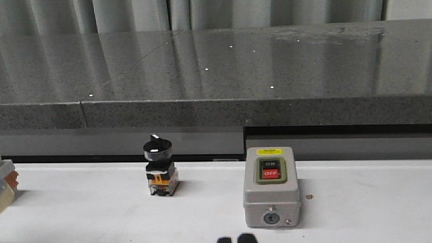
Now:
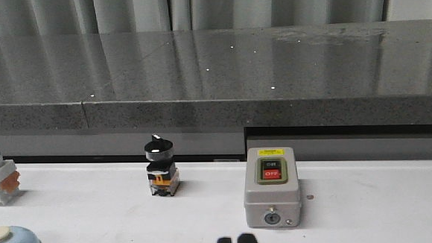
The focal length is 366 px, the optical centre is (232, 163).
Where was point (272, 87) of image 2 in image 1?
[272, 86]
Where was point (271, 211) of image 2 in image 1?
[270, 211]
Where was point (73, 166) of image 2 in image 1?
[72, 166]
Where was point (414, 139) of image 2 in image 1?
[413, 138]
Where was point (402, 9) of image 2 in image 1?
[401, 8]
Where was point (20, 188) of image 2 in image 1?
[19, 188]
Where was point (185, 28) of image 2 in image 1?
[184, 28]
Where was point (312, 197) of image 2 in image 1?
[311, 196]
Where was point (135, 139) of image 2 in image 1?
[134, 139]
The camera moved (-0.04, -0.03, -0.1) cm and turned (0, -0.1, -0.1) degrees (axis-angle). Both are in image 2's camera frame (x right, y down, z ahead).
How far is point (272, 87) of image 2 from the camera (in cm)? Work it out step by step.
Match in image 1: (272, 86)
Lens distortion: small
Corrected for the turn = (272, 86) rotated by (0, 0.1, 0.1) degrees = (273, 86)
Shift in x = 273 − 272 = 1 px, too small to triangulate
Depth ≈ 52.3 cm
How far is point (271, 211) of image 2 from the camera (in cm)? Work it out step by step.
Match in image 1: (270, 211)
Lens distortion: small
Corrected for the turn = (270, 211) rotated by (0, 0.1, 0.1) degrees = (271, 211)
Shift in x = 271 − 271 = 0 px, too small to triangulate
Depth ≈ 38.0 cm
